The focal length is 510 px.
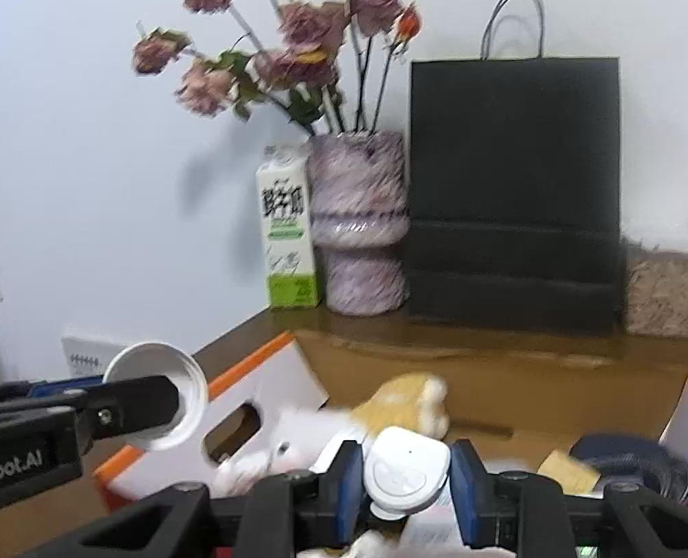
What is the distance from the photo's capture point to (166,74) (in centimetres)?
85.9

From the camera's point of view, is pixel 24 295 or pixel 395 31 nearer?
pixel 395 31

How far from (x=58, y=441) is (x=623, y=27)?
711mm

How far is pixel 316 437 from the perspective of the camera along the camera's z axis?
1.030 ft

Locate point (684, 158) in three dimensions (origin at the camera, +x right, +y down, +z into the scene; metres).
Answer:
(0.436, -0.172, 0.542)

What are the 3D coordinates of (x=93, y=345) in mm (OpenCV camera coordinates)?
(-630, 148, 1151)

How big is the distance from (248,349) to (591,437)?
1.351 ft

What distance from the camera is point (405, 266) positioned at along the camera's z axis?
690mm

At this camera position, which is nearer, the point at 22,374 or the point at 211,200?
the point at 211,200

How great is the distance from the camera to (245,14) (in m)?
0.760

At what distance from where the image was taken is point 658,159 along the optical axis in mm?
560

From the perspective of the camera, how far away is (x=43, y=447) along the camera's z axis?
99 millimetres

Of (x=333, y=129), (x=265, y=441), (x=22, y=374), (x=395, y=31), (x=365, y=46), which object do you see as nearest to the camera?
(x=265, y=441)

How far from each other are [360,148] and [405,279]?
195 mm

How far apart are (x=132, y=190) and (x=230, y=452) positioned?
0.783m

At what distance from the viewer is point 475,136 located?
56.0 centimetres

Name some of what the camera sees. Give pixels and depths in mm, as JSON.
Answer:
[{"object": "white rounded case", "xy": [406, 475], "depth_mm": 127}]

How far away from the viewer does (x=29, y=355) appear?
1342 millimetres
